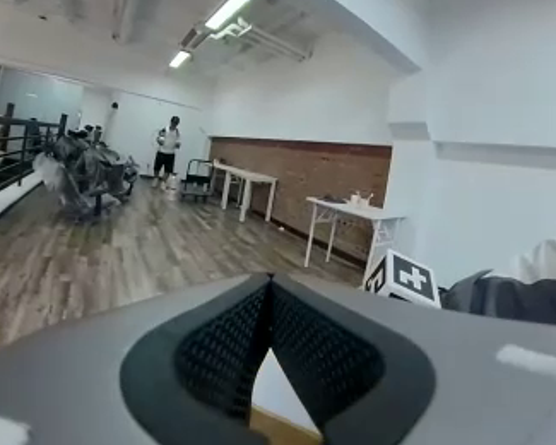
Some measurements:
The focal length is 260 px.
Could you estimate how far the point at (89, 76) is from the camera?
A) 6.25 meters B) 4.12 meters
B

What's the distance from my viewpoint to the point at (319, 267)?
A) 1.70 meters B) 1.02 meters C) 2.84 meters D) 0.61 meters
C

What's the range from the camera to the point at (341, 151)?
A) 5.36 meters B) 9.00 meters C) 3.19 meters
C

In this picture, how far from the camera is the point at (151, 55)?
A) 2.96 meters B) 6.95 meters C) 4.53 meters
C

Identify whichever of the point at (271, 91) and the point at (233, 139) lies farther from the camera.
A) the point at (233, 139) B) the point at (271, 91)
A

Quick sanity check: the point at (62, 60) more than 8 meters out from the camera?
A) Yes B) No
B

